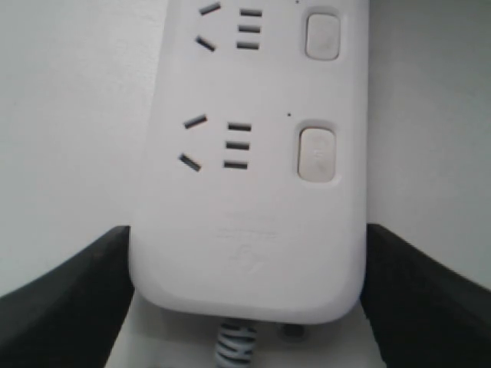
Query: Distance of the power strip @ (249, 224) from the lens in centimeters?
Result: 11
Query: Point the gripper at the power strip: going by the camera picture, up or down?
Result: up
